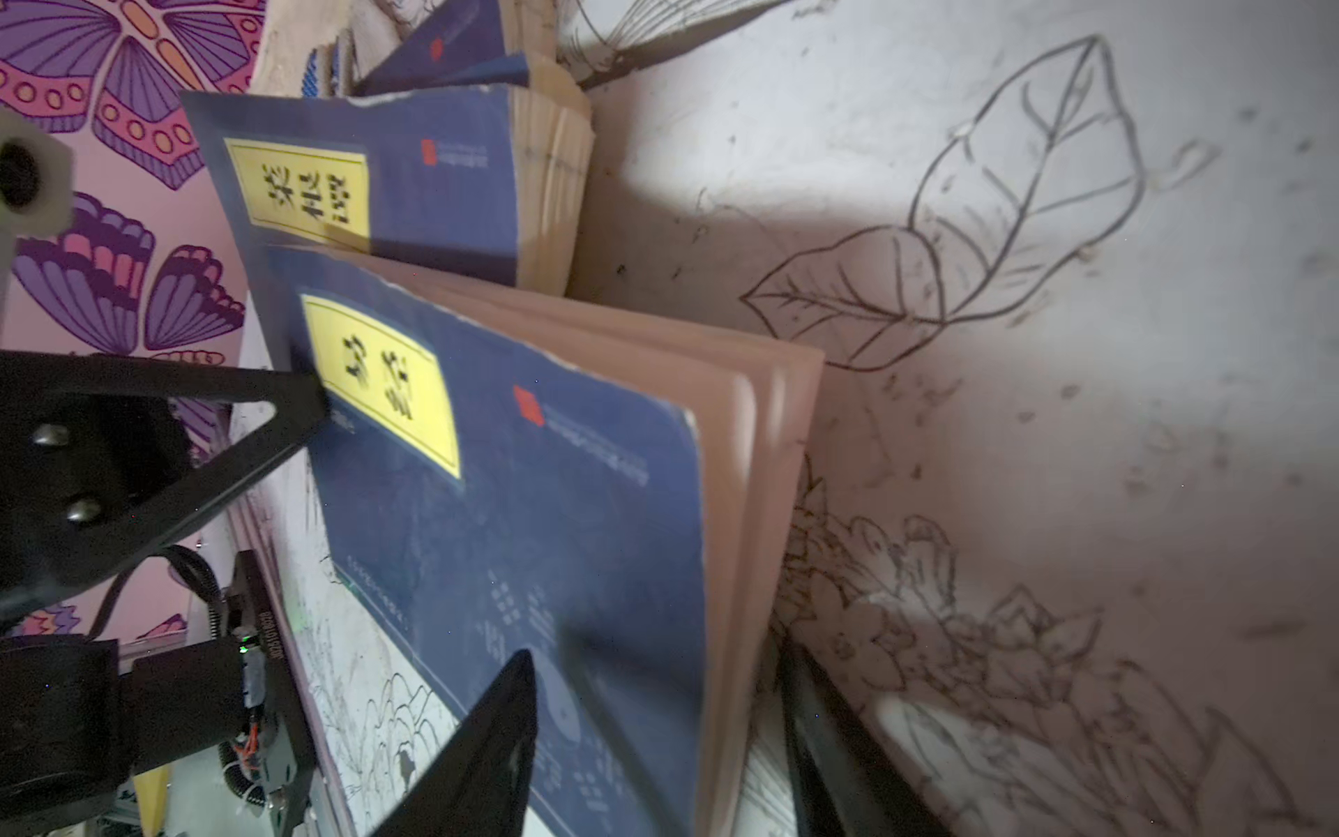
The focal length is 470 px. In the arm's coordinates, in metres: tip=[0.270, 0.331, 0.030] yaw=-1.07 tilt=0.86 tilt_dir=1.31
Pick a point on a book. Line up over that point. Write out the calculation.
Book: pixel (560, 451)
Going straight down, the gripper lands at: (652, 676)
Gap right in the image: about -0.002 m
Gap up in the image: about 0.042 m
Image right, in the arm's axes = (cos(yaw), sin(yaw)) = (cos(-1.07), sin(-1.07)) = (0.480, -0.877)
Image up, in the arm's axes = (-sin(yaw), cos(yaw)) = (0.877, 0.480)
Move = gap right * image right + gap up * image up = -0.002 * (0.480, -0.877) + 0.042 * (0.877, 0.480) = (0.036, 0.022) m
New position = tip + move = (0.270, 0.331) + (0.036, 0.022) = (0.306, 0.353) m
Distance to move = sqrt(0.036^2 + 0.022^2) = 0.042 m
Lined up to begin with (within 0.02 m)? 0.042 >= 0.02, so no
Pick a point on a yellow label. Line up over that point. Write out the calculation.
Yellow label: pixel (304, 187)
Going straight down, the gripper lands at: (652, 676)
Gap right in the image: about -0.131 m
Gap up in the image: about 0.127 m
Image right, in the arm's axes = (cos(yaw), sin(yaw)) = (cos(-1.07), sin(-1.07)) = (0.480, -0.877)
Image up, in the arm's axes = (-sin(yaw), cos(yaw)) = (0.877, 0.480)
Move = gap right * image right + gap up * image up = -0.131 * (0.480, -0.877) + 0.127 * (0.877, 0.480) = (0.048, 0.176) m
New position = tip + move = (0.270, 0.331) + (0.048, 0.176) = (0.318, 0.507) m
Distance to move = sqrt(0.048^2 + 0.176^2) = 0.182 m
Lined up to begin with (within 0.02 m)? 0.182 >= 0.02, so no
